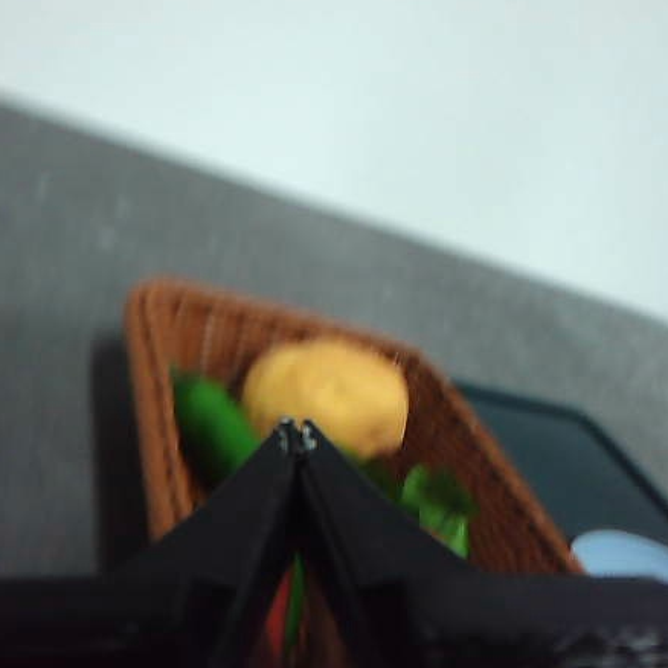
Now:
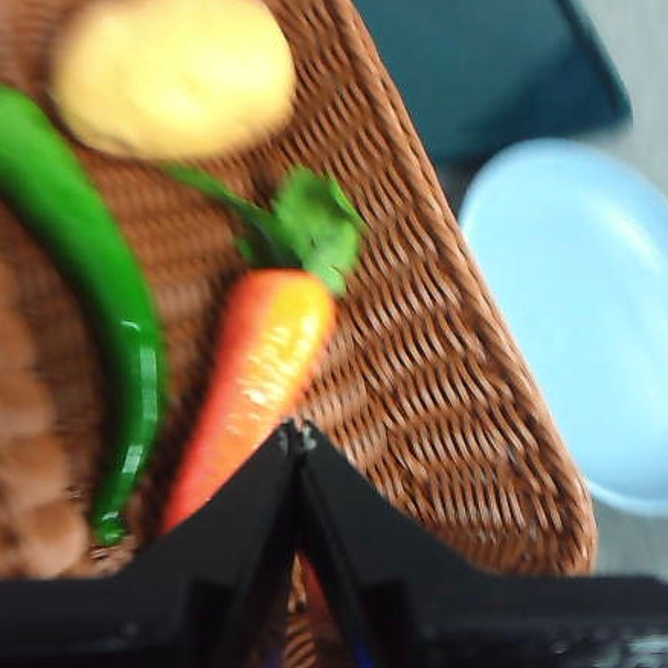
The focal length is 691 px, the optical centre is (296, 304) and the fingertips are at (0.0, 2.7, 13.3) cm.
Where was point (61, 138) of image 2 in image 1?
[242, 417]
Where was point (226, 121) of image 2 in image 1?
[359, 419]
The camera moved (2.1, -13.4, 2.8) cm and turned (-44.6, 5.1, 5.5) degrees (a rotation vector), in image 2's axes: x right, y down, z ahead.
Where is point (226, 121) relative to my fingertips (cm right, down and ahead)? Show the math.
Match in image 1: (359, 419)
Lens distortion: small
Without the rotation = (359, 419) rotated by (44.6, -5.1, -5.5) degrees = (283, -186)
Parallax in y = -186 - 121 = -307 px
Pixels from centre = -186 - 304 = -490 px
Depth = (focal length × move down - pixels from centre × move ahead) / parallax = (691 × (-13.4) - (-490) × 2.8) / (-307) = (-9259.4 - (-1372)) / (-307) = -7887.4 / (-307) = 25.7 cm
Right of the camera = (x - centre x) × depth / focal length = (226 - 296) × 25.7 / 691 = -2.6 cm
Down from the camera = (y - centre y) × depth / focal length = (121 - 304) × 25.7 / 691 = -6.8 cm
Offset = (right, down, depth) - fingertips = (-2.6, -6.8, 25.7) - (0.0, 2.7, 13.3) = (-2.6, -9.5, 12.4) cm
Between the fingers? no
